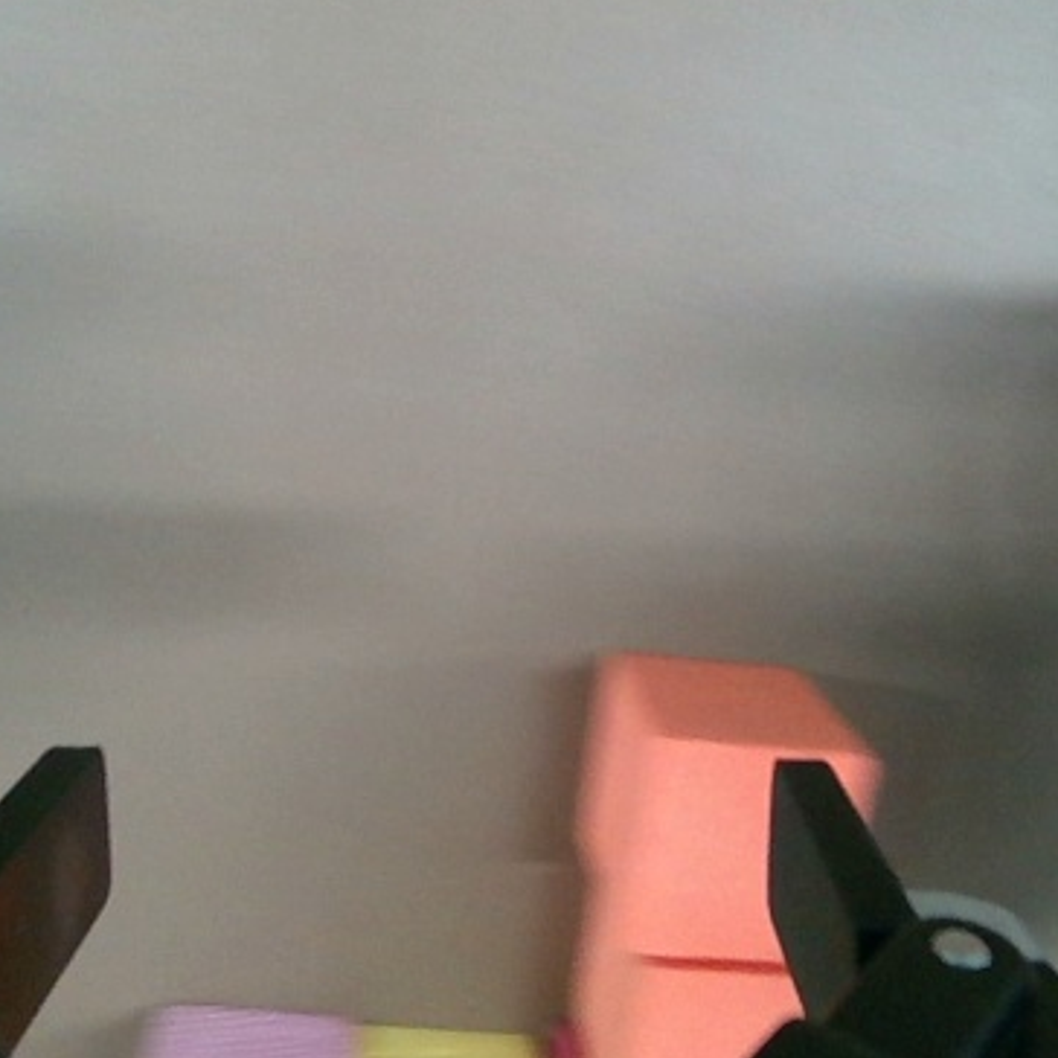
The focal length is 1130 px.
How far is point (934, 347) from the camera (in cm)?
33.7
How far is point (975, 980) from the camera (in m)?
0.100
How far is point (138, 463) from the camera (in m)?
0.319
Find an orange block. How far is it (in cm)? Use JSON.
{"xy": [687, 733], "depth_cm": 29.1}
